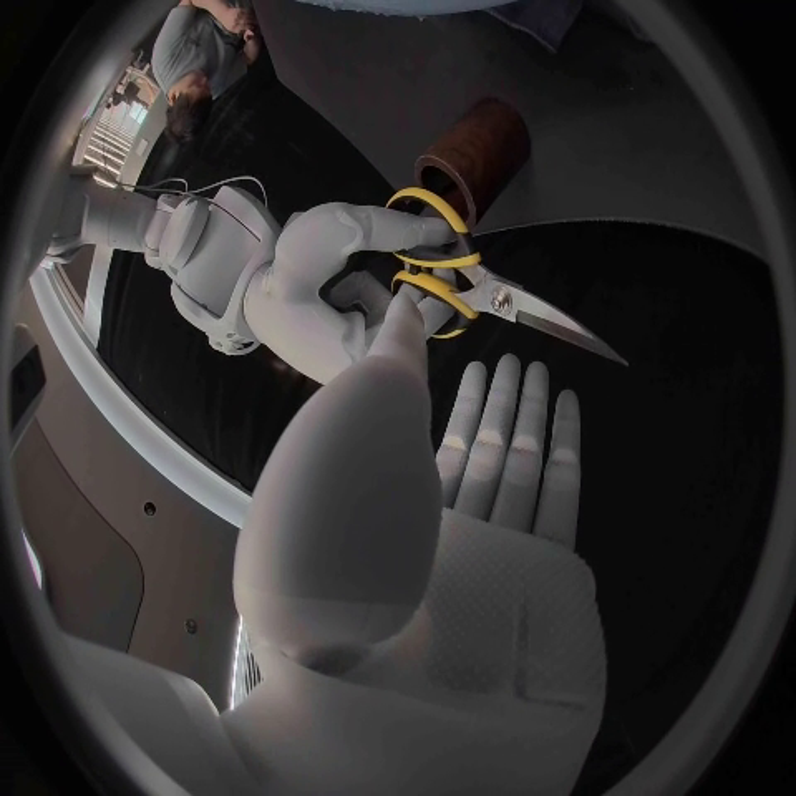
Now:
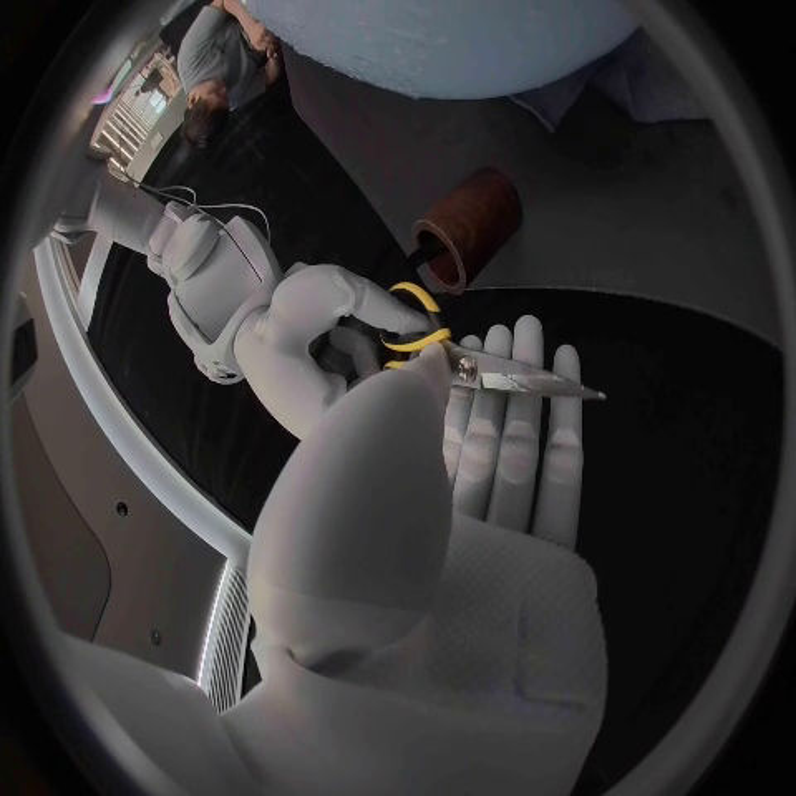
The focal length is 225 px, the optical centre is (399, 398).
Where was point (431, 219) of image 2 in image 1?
[435, 153]
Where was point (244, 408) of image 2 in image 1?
[260, 389]
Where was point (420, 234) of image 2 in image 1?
[423, 171]
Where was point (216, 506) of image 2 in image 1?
[241, 490]
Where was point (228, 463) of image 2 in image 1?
[249, 446]
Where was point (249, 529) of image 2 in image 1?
hidden
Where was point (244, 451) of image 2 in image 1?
[264, 432]
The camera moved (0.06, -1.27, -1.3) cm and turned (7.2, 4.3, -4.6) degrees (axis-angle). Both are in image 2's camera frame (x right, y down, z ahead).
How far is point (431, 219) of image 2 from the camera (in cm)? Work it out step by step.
In image 1: (435, 153)
Lens distortion: too large to triangulate
Depth ≈ 18.3 cm
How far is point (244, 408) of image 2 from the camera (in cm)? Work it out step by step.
In image 1: (260, 389)
Lens distortion: too large to triangulate
Depth ≈ 93.2 cm
